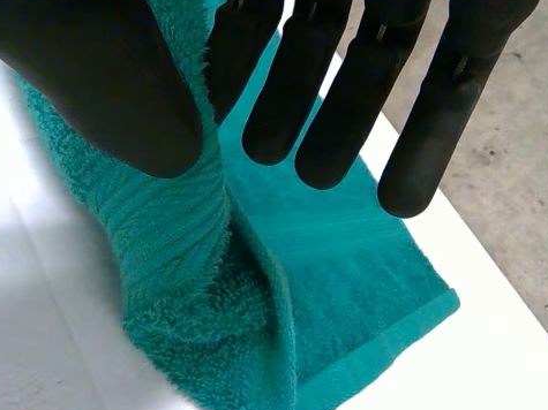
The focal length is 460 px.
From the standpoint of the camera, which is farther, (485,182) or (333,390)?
(485,182)

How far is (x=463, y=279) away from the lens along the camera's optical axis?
0.451m

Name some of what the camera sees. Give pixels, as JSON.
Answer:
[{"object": "towel", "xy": [186, 238]}]

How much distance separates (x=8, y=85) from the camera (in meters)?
0.184

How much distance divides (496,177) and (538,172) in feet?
0.150

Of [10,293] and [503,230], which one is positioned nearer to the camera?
[10,293]

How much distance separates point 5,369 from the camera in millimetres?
122

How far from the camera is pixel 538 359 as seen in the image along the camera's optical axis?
460mm

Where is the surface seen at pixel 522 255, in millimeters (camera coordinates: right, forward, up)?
(306, 565, -62)

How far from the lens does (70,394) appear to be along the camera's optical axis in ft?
0.427

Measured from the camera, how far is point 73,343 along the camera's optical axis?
0.457 ft

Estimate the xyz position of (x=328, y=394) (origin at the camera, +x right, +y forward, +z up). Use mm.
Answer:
(25, 210, -87)

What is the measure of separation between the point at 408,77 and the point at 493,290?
0.984 ft

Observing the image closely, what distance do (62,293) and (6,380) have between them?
3.2 cm

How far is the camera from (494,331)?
0.420m

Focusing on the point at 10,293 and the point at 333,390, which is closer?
the point at 10,293

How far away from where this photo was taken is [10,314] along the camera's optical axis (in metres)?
0.132

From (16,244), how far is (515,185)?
56.5 centimetres
